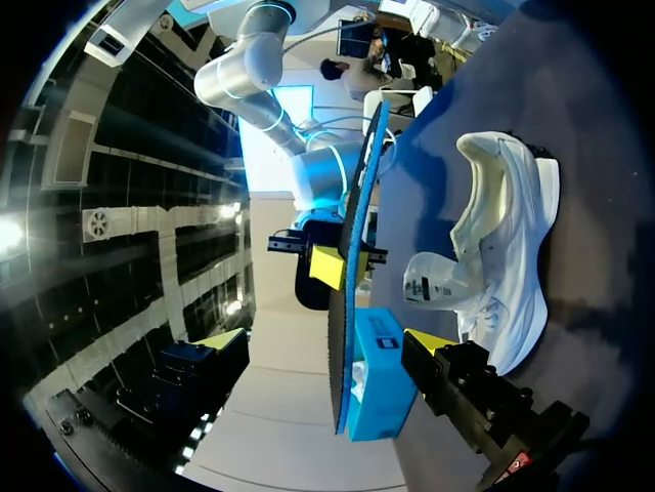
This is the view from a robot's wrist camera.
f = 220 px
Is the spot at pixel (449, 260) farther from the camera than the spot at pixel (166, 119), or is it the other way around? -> spot at pixel (166, 119)
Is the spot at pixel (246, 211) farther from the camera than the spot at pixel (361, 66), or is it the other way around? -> spot at pixel (246, 211)
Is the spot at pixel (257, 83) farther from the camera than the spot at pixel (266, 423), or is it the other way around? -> spot at pixel (266, 423)
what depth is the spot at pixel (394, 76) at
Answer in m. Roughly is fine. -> 1.4
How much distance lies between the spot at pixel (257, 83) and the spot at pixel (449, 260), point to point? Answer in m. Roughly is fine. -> 0.4
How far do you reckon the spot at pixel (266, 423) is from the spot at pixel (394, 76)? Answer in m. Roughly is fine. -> 3.3
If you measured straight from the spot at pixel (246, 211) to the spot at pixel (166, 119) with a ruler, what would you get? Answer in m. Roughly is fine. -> 4.1
